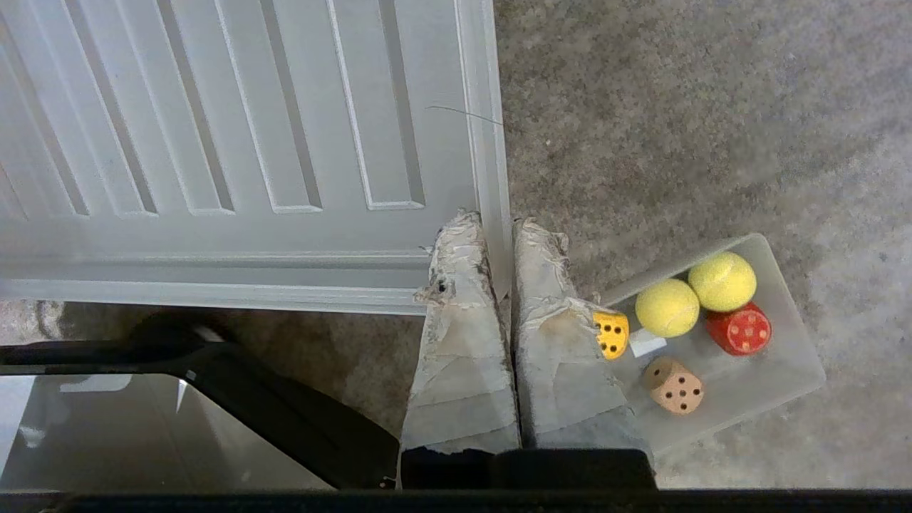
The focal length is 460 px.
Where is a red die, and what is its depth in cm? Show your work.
Position in the image: (739, 328)
Opposite edges: (734, 311), (745, 355)
Apparent size = √((745 − 734)² + (355 − 311)²) = 45 px
Real size ≈ 5.2 cm
Depth = focal length × real size ÷ apparent size = 460 × 5.2 ÷ 45 = 53.2 cm
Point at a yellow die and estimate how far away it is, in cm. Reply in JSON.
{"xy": [613, 325], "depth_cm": 50.9}
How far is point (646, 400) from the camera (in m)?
0.555
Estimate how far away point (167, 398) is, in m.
0.327
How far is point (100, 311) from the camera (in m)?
0.599
